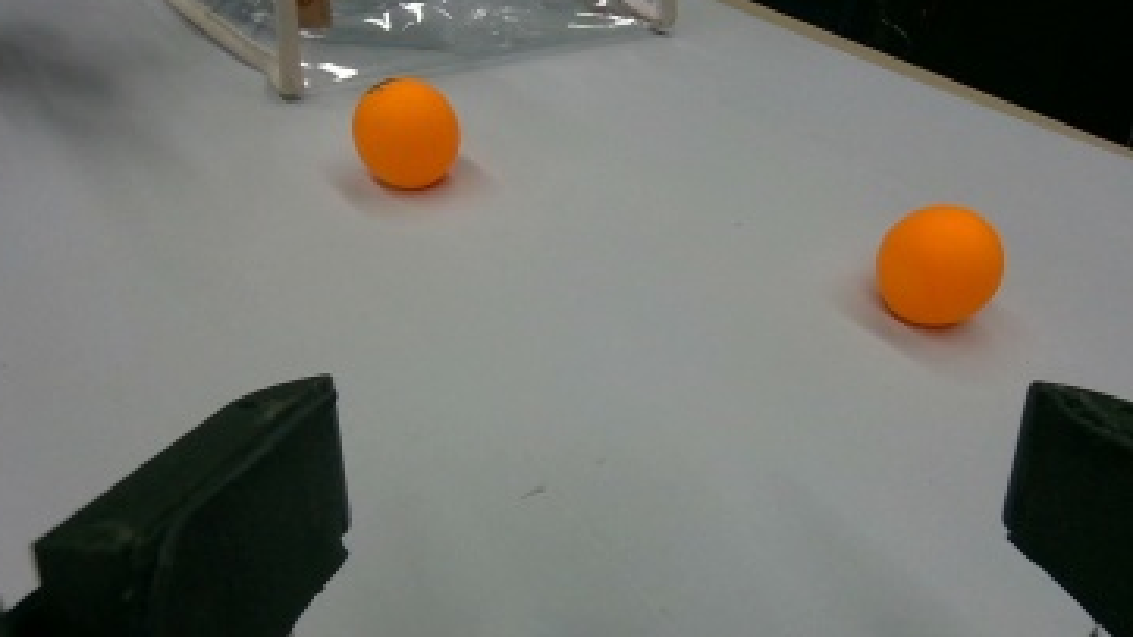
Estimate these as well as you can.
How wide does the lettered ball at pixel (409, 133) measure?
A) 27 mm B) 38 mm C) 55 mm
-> B
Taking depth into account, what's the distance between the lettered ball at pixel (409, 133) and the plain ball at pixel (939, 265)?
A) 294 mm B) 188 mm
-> B
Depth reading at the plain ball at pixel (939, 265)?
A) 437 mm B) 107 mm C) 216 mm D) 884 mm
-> C
